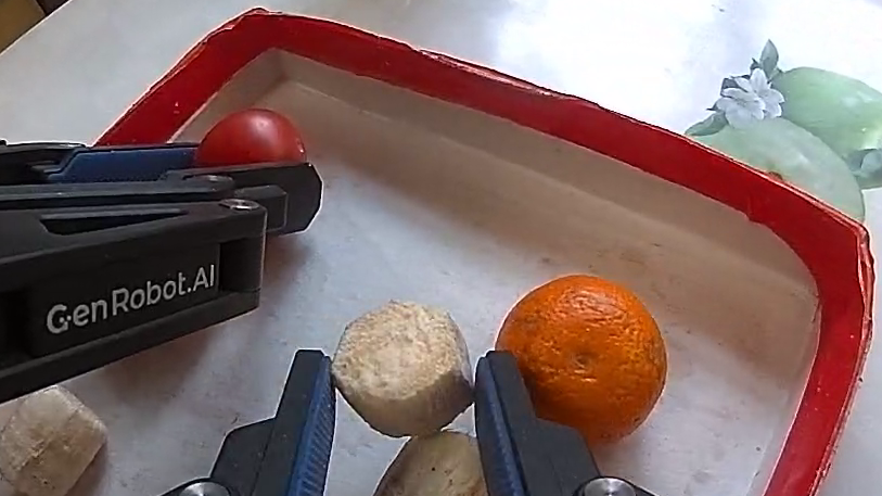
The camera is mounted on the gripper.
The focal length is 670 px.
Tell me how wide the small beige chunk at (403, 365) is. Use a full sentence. To grasp the small beige chunk at (403, 365), the gripper must open about 0.9 in.
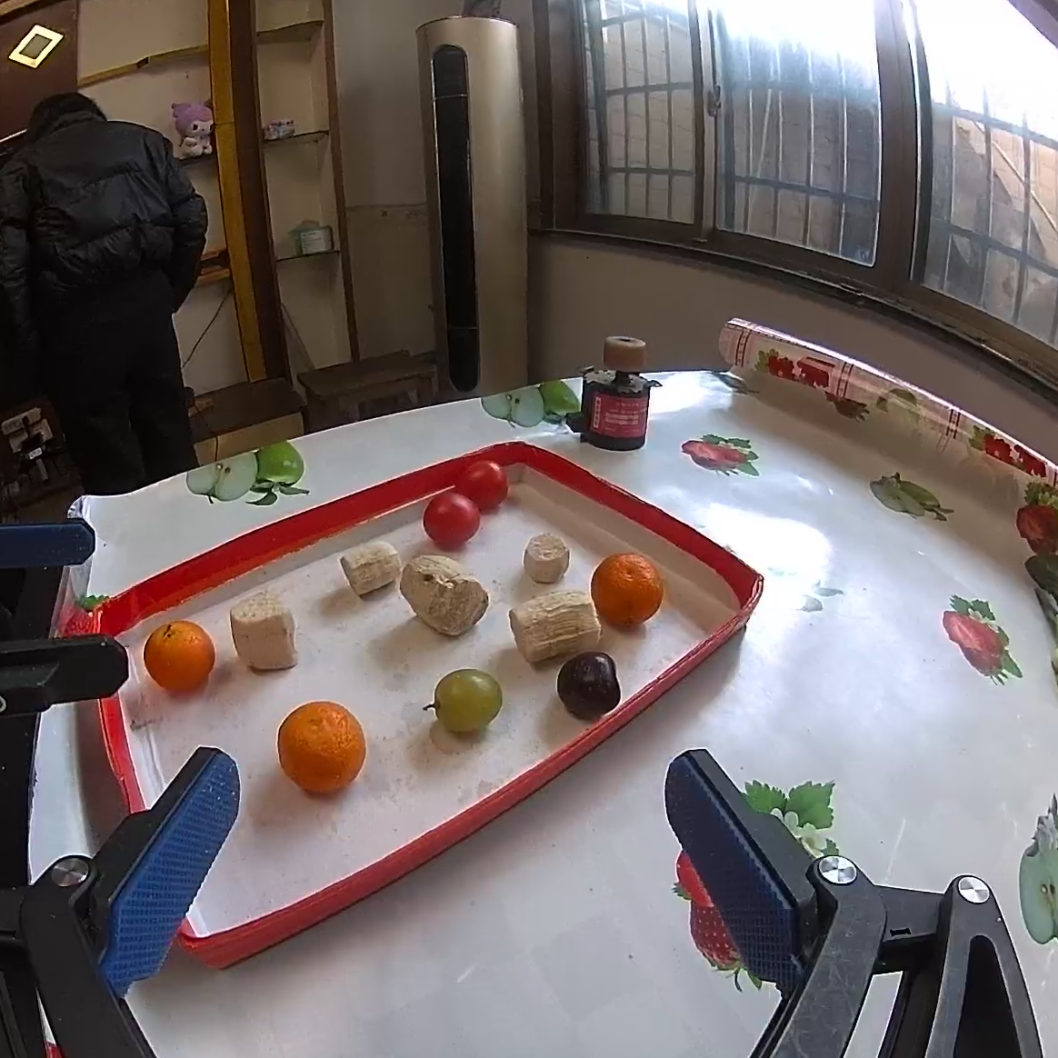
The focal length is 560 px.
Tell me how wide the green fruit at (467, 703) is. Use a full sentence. To grasp the green fruit at (467, 703), the gripper must open about 1.1 in.
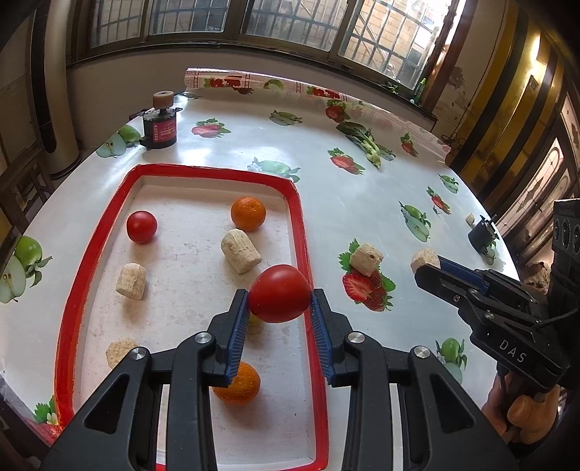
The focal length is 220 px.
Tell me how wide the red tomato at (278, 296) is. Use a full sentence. To grasp the red tomato at (278, 296), the gripper must open about 1.3 in.
